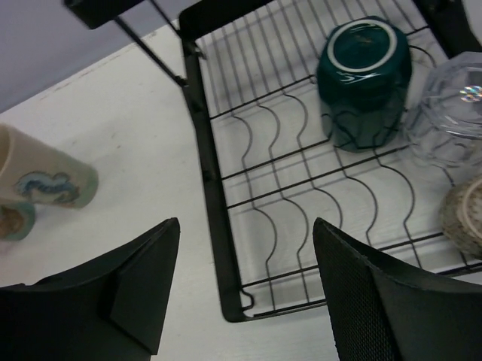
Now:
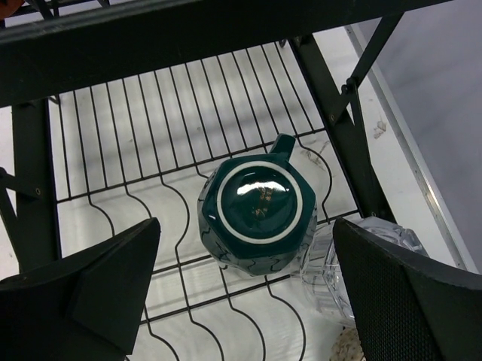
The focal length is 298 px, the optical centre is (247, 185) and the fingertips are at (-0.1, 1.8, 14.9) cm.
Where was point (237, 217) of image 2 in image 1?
[348, 59]
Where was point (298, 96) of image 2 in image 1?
[401, 9]
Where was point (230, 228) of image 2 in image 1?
[343, 67]
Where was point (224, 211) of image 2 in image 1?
[337, 59]
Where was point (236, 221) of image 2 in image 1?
[348, 61]
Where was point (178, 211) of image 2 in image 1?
[297, 112]
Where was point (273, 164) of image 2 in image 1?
[369, 20]
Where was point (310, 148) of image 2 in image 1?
[413, 47]
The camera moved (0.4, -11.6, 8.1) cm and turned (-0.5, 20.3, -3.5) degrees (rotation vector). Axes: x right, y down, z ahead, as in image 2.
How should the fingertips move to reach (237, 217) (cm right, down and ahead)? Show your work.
In image 1: (348, 59)
Lens distortion: small
Without the rotation = (348, 59) rotated by (0.5, -20.3, 3.5) degrees = (246, 66)
Disparity in y = 66 - 217 = -151 px
Pixels from centre = 66 - 185 = -119 px
Depth = (focal length × move down - pixels from centre × move ahead) / disparity = (298 × (-11.6) - (-119) × 8.1) / (-151) = (-3456.8 - (-963.9)) / (-151) = -2492.9 / (-151) = 16.5 cm
Right of the camera = (x - centre x) × depth / focal length = (237 - 247) × 16.5 / 298 = -0.6 cm
Down from the camera = (y - centre y) × depth / focal length = (217 - 185) × 16.5 / 298 = 1.8 cm
From the fingertips = (right, down, depth) - fingertips = (-0.6, 1.8, 16.5) - (-0.1, 1.8, 14.9) = (-0.5, 0.0, 1.6) cm
If I closed now, would that point be between the fingertips? maybe
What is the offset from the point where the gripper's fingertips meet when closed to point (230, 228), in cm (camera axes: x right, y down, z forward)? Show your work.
In image 1: (343, 67)
Lens distortion: small
Without the rotation = (343, 67) rotated by (0.5, -20.3, 3.5) degrees = (241, 73)
Disparity in y = 73 - 228 = -155 px
Pixels from centre = 73 - 185 = -112 px
Depth = (focal length × move down - pixels from centre × move ahead) / disparity = (298 × (-11.6) - (-112) × 8.1) / (-155) = (-3456.8 - (-907.2)) / (-155) = -2549.6 / (-155) = 16.4 cm
Right of the camera = (x - centre x) × depth / focal length = (230 - 247) × 16.4 / 298 = -0.9 cm
Down from the camera = (y - centre y) × depth / focal length = (228 - 185) × 16.4 / 298 = 2.4 cm
From the fingertips = (right, down, depth) - fingertips = (-0.9, 2.4, 16.4) - (-0.1, 1.8, 14.9) = (-0.8, 0.6, 1.5) cm
If I closed now, would that point be between the fingertips? maybe
